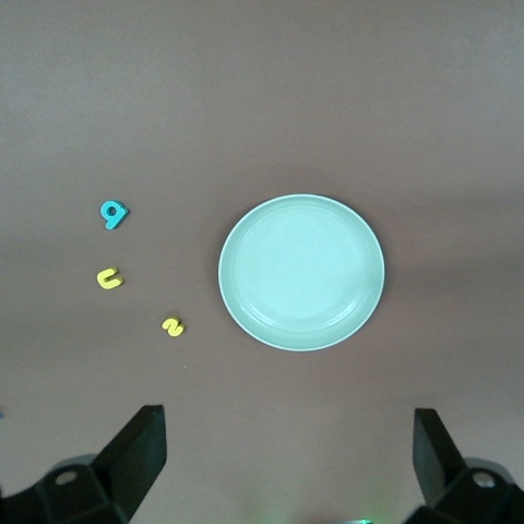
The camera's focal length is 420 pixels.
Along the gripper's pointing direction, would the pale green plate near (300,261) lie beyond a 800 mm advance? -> no
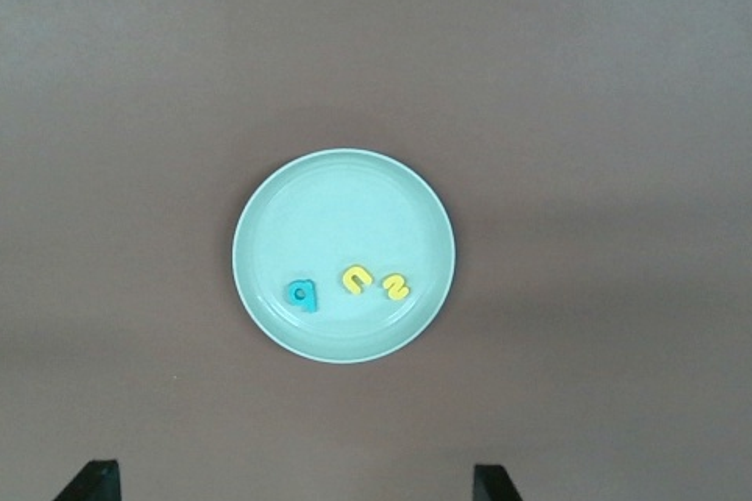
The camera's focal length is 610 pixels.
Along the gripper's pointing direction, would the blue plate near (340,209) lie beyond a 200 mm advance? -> yes
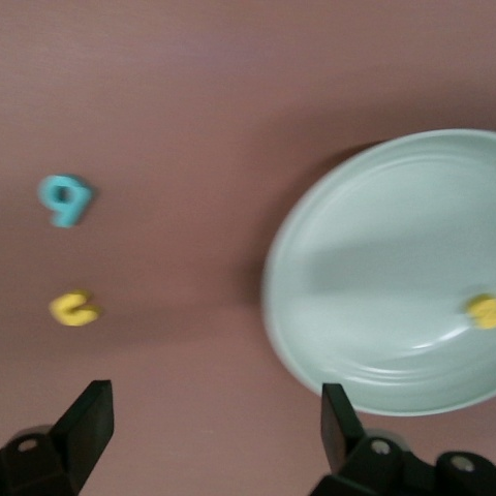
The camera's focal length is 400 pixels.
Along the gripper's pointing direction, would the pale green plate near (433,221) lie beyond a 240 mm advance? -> no
